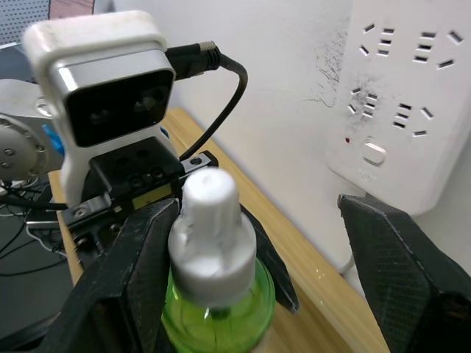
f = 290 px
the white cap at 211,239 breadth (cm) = 2.7
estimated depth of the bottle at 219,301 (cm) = 9.0
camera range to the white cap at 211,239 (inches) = 3.3
